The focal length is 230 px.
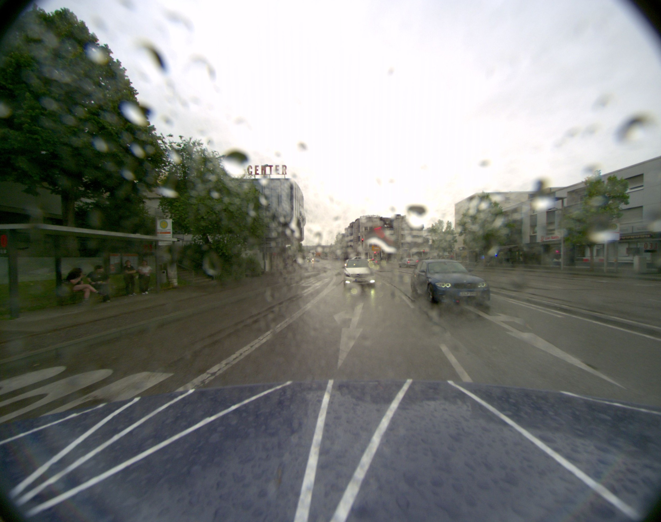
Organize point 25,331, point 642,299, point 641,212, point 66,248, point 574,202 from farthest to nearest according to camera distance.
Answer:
1. point 574,202
2. point 641,212
3. point 66,248
4. point 642,299
5. point 25,331

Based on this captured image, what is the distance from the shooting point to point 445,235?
1868 inches

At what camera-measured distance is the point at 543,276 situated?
1712 cm

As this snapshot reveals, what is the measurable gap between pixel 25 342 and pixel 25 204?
56.9 ft

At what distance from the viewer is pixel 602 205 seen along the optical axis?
18.4 m

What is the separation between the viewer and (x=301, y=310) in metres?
7.69

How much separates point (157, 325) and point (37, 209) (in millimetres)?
18606

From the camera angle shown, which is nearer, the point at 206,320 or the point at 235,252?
the point at 206,320

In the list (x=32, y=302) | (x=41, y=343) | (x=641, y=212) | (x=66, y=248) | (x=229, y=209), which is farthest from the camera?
(x=641, y=212)

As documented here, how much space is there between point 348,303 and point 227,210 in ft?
33.8

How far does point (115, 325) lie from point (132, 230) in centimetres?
1538

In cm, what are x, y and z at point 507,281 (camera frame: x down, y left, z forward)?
(110, -1079, 1426)

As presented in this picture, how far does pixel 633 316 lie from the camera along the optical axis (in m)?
6.06

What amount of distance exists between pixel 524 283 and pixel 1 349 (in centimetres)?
1918

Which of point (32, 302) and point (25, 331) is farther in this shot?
point (32, 302)

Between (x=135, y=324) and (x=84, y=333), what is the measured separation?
2.98 ft

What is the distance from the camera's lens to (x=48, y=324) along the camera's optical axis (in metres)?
6.16

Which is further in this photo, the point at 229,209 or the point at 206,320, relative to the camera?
the point at 229,209

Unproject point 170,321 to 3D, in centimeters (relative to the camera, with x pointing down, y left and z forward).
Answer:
(155, 437, 629)

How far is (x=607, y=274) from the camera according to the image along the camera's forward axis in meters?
16.4

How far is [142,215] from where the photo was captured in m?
18.2

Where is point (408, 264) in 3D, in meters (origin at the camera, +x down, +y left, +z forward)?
(0.18, -11.32, 34.26)

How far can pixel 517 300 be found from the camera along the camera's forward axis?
8534 millimetres
